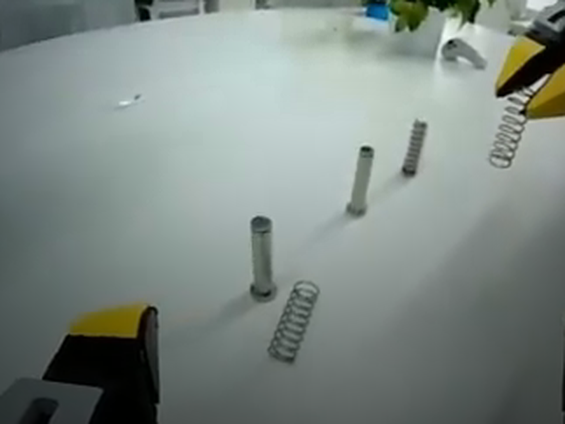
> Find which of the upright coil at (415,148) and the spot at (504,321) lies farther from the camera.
The upright coil at (415,148).
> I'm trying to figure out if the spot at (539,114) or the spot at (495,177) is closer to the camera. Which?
The spot at (539,114).
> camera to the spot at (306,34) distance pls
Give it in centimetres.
88.0cm.
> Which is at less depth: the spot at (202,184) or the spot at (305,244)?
The spot at (305,244).
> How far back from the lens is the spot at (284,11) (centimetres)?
120.6cm.
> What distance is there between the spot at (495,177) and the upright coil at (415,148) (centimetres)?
10.5cm.
